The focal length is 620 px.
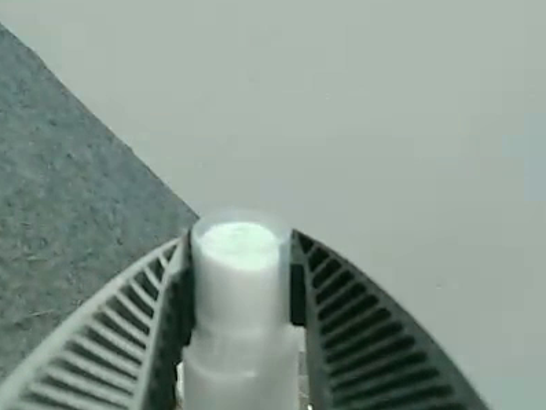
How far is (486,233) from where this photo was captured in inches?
23.07

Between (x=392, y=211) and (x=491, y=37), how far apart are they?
0.177 meters

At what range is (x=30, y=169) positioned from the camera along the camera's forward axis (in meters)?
0.449

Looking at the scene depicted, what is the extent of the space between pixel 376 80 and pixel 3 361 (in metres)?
0.347

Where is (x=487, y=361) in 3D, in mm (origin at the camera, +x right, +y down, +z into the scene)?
(228, 165, 665)

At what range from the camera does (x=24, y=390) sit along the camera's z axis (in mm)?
88

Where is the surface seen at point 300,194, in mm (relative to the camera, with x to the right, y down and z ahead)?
(26, -10, 581)

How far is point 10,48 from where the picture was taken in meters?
0.506

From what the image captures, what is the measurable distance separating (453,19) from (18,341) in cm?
38.8

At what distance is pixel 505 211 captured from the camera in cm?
57.2

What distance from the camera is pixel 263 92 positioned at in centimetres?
53.2

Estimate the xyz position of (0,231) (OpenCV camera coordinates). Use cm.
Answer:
(-17.1, 1.7, 39.5)

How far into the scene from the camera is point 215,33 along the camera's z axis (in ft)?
1.667

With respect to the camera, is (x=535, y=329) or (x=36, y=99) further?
(x=535, y=329)

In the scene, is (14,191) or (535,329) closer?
(14,191)

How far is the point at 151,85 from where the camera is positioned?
53.6 cm

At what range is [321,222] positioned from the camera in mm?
594

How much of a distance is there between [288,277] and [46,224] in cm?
34.4

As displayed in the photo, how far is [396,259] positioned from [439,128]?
0.142m

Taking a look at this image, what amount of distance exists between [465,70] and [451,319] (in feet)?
0.869

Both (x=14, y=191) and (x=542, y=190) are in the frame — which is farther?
(x=542, y=190)
